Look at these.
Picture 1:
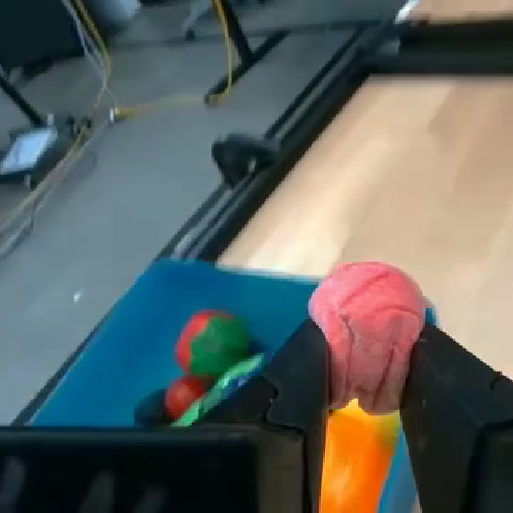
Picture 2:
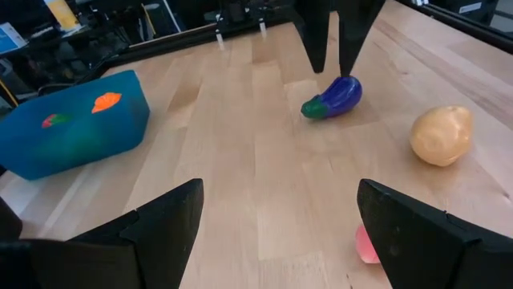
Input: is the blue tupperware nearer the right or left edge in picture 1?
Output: left
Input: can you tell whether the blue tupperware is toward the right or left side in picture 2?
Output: left
